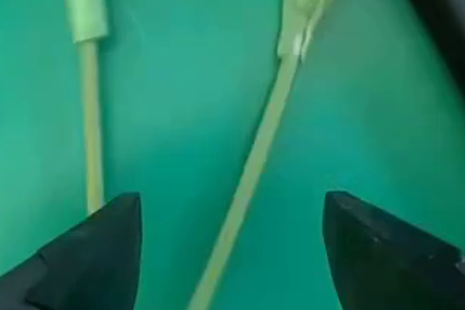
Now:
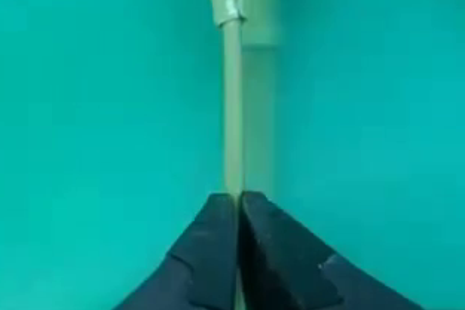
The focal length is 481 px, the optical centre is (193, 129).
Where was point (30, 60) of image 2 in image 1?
out of view
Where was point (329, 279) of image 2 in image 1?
on the gripper
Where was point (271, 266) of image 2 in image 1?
on the gripper
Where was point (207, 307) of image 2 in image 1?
on the gripper
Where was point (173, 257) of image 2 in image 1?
on the gripper
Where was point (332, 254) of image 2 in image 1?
on the gripper
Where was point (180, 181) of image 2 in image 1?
out of view
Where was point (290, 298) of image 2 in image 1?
on the gripper
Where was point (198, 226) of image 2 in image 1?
on the gripper
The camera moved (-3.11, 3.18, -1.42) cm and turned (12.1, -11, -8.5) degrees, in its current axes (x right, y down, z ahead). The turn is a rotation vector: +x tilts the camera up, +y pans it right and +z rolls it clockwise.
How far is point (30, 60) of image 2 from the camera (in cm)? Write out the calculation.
Match in image 1: out of view, so can't triangulate
Depth by eye ≈ 17.8 cm
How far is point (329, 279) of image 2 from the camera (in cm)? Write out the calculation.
Match in image 1: it moves with the camera, so can't triangulate
Depth by eye ≈ 6.5 cm
